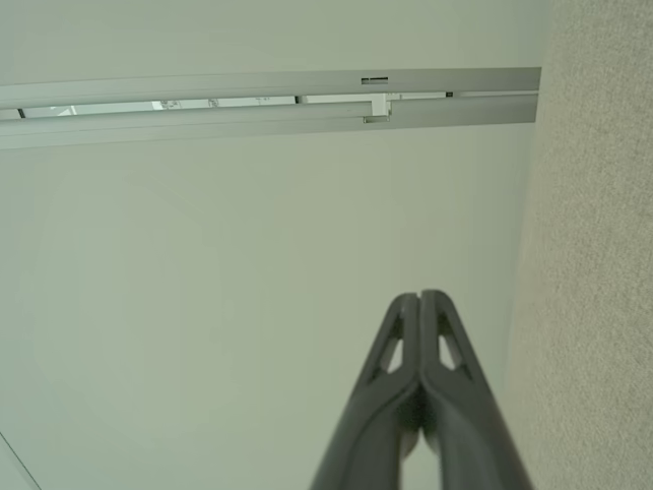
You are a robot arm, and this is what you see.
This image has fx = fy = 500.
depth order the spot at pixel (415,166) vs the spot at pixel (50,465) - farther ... The spot at pixel (50,465)
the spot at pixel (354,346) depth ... 89.6 cm
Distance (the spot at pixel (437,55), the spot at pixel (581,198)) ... 43.8 cm
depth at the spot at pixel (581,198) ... 27.8 cm
